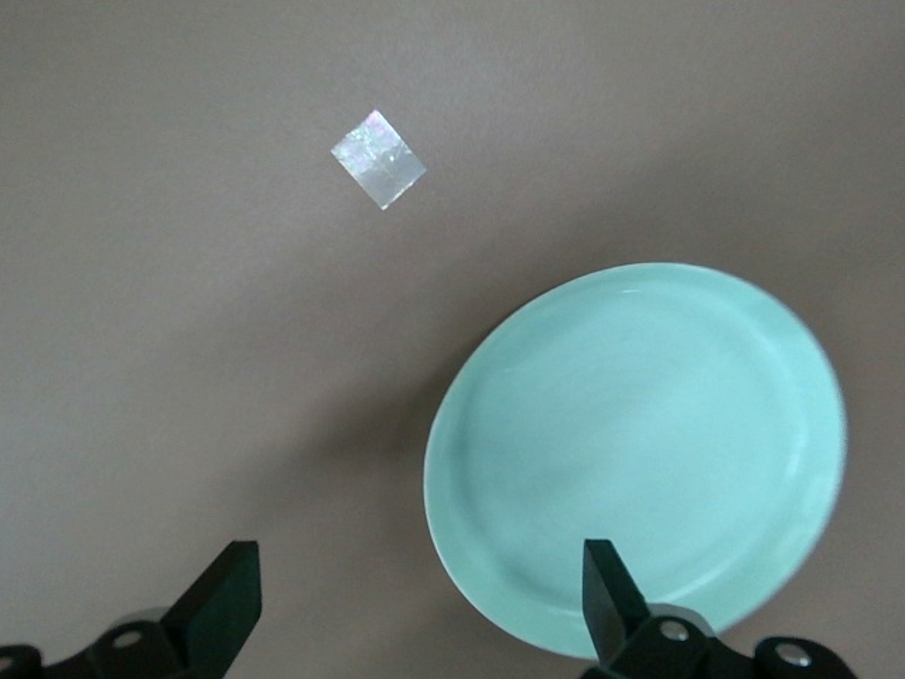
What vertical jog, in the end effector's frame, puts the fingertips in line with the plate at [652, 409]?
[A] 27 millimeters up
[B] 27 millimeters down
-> A
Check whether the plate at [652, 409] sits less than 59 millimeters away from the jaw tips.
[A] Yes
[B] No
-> B
